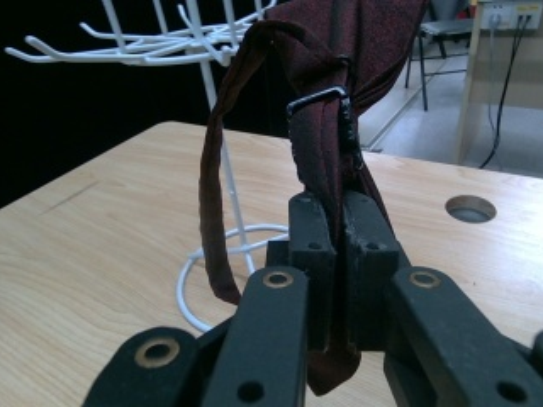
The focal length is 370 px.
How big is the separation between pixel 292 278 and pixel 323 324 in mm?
17

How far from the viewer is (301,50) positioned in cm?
10.4

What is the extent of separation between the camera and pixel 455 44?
308.6cm

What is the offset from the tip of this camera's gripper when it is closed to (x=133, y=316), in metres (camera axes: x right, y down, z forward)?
(-0.135, 0.090, 0.214)

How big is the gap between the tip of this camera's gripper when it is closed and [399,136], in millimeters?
2033

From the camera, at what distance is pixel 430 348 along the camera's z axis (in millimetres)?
55

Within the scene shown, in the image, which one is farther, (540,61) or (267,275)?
(540,61)

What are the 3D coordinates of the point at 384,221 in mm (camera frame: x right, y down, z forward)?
(27, 4, 87)

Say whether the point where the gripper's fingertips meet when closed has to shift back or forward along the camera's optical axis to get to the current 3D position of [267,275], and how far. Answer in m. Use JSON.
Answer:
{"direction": "back", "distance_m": 0.039}

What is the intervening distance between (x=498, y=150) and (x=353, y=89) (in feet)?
6.344

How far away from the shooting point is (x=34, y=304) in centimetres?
35.8

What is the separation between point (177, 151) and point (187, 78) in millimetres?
741

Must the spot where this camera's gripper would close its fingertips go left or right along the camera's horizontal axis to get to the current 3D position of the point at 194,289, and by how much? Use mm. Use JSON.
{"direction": "left", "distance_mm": 87}

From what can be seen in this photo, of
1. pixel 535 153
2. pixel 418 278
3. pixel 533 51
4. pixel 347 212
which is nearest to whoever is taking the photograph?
pixel 418 278

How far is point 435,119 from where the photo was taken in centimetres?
207.9

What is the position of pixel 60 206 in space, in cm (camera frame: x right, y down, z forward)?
(-27.5, 0.3, 50.3)

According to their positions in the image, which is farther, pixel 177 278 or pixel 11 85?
pixel 11 85

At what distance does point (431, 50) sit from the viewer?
306.5 cm

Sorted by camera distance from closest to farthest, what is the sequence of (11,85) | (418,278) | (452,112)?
(418,278), (11,85), (452,112)

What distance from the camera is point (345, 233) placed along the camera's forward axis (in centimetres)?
8.8

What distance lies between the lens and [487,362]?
1.95 inches

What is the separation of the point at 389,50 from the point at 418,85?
2767 millimetres

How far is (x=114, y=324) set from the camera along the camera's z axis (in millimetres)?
322

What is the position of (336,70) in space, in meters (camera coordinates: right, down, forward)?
(0.019, -0.038, 0.105)

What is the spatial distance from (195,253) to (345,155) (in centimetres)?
28.5

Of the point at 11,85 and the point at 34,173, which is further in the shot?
the point at 34,173

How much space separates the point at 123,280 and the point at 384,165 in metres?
0.329
